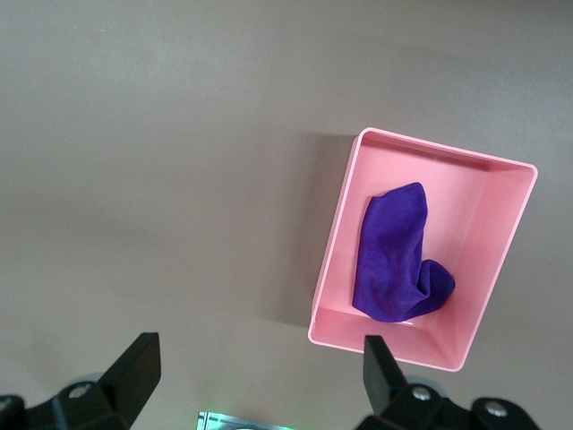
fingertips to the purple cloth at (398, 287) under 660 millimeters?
Yes
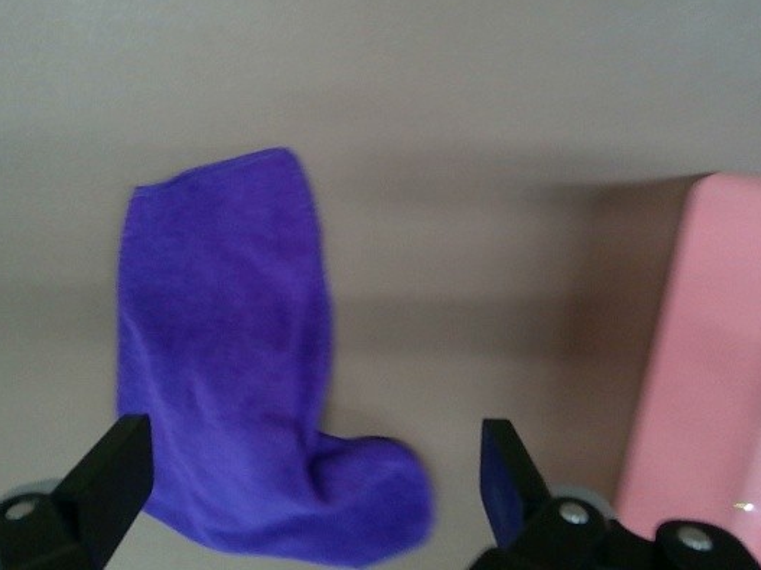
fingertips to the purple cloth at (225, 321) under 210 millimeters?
Yes
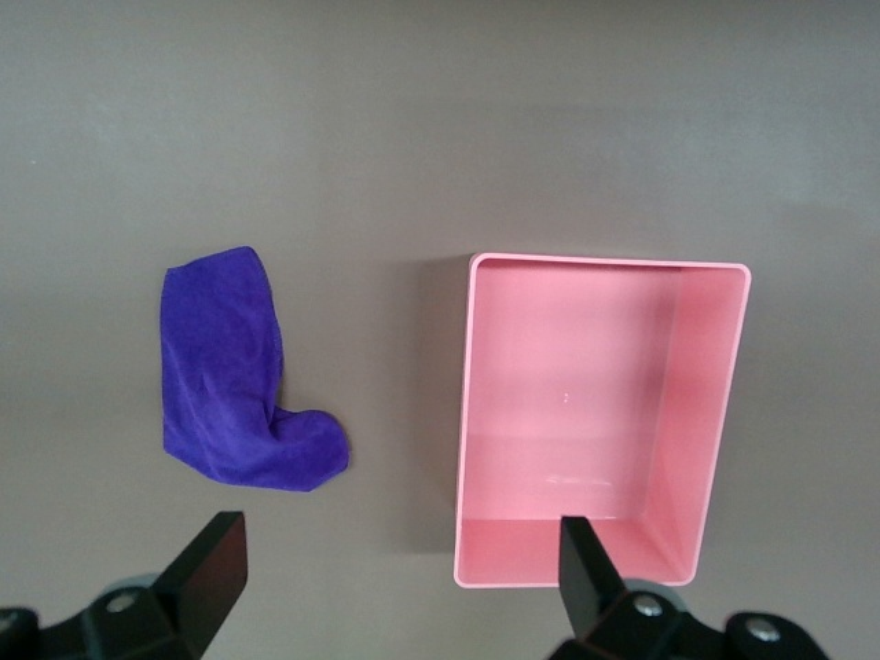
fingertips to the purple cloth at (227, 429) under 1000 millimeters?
Yes
